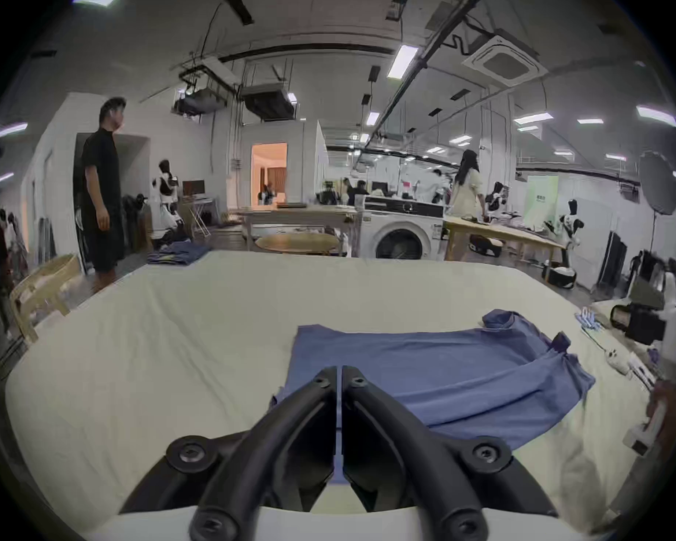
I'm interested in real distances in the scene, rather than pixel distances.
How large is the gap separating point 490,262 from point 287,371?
165.70 inches

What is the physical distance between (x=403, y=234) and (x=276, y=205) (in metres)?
0.935

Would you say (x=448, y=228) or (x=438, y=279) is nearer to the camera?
(x=438, y=279)

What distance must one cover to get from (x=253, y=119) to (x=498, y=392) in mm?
7287

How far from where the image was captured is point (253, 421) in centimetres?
21.1

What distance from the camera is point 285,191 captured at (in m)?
5.802

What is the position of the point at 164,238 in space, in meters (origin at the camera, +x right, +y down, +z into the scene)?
(-2.737, -0.521, 2.532)

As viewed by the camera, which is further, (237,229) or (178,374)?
(237,229)

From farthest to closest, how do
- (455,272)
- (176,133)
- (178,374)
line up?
(176,133) > (455,272) > (178,374)

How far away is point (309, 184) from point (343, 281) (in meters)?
5.739

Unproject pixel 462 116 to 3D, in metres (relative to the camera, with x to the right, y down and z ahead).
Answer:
(4.412, -5.487, 5.241)

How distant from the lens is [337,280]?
0.688m

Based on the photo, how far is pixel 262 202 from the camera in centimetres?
311.9

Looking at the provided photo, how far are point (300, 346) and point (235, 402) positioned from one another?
0.490 ft

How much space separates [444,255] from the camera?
147.0cm

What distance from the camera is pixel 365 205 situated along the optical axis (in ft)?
4.242

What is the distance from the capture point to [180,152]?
3.609 m

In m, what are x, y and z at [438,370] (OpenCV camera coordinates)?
(0.171, 0.168, 0.300)

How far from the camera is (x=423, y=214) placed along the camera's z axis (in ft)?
4.278

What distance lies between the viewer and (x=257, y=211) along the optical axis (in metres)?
1.309

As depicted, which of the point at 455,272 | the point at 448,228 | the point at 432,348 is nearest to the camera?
the point at 432,348

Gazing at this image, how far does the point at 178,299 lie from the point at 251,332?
0.280 meters
